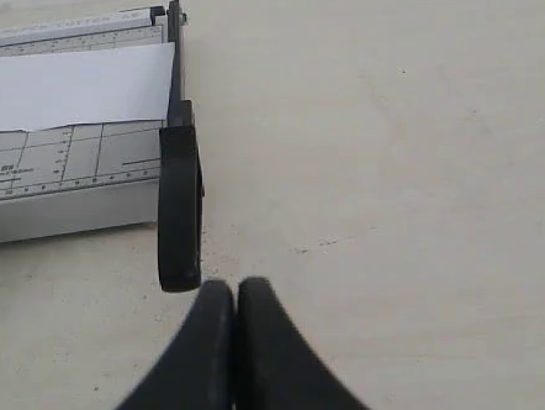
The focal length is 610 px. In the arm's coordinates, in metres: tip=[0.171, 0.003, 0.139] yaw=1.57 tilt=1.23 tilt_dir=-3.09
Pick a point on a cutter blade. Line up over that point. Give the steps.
Cutter blade: pixel (179, 198)
Where the gripper would land: below the image
Error right in the image ≈ -0.038 m
Error up in the image ≈ 0.137 m
Image right, in the arm's axes = (cos(yaw), sin(yaw)) = (cos(1.57), sin(1.57)) = (0.001, 1.000)
Image up, in the arm's axes = (-sin(yaw), cos(yaw)) = (-1.000, 0.001)
Move = error right × image right + error up × image up = -0.038 × (0.001, 1.000) + 0.137 × (-1.000, 0.001) = (-0.137, -0.038) m
Goal = tip + move = (0.171, 0.003) + (-0.137, -0.038) = (0.034, -0.035) m
Distance to move = √((-0.137)² + (-0.038)²) = 0.142 m
Lined up to begin with (within 0.02 m)? 0.142 ≥ 0.02, so no
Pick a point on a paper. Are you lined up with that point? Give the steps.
Paper: pixel (61, 89)
Where the gripper would land: below the image
Error right in the image ≈ -0.144 m
Error up in the image ≈ 0.305 m
Image right, in the arm's axes = (cos(yaw), sin(yaw)) = (cos(1.57), sin(1.57)) = (0.001, 1.000)
Image up, in the arm's axes = (-sin(yaw), cos(yaw)) = (-1.000, 0.001)
Move = error right × image right + error up × image up = -0.144 × (0.001, 1.000) + 0.305 × (-1.000, 0.001) = (-0.305, -0.144) m
Goal = tip + move = (0.171, 0.003) + (-0.305, -0.144) = (-0.134, -0.141) m
Distance to move = √((-0.305)² + (-0.144)²) = 0.337 m
Lined up (within 0.02 m)? 0.337 ≥ 0.02, so no
